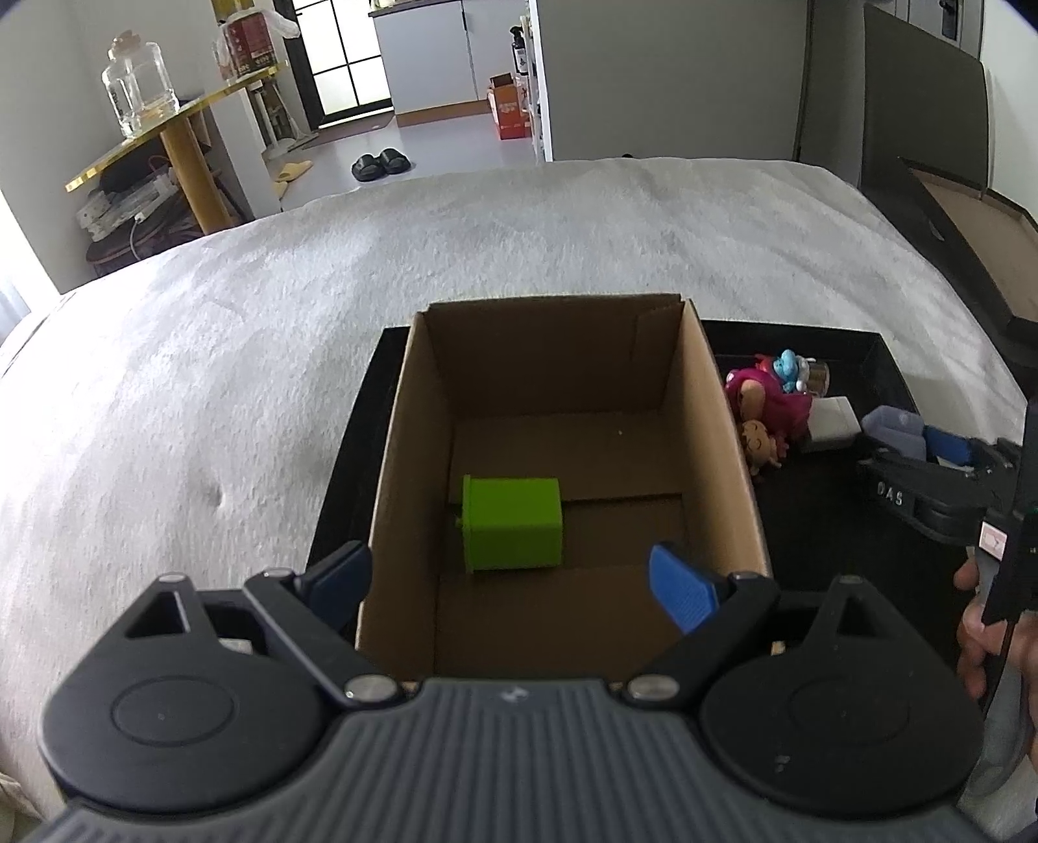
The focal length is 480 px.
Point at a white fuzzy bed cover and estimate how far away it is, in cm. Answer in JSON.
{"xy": [174, 414], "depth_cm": 40.2}
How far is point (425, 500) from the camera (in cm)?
25.1
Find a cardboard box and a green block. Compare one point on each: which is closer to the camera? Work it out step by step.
Cardboard box: at (603, 396), depth ≈ 30.8 cm
Green block: at (510, 522), depth ≈ 23.2 cm
Comparison: 23.2 < 30.8
Closer to the camera: green block
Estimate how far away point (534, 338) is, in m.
0.27
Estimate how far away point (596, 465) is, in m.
0.29
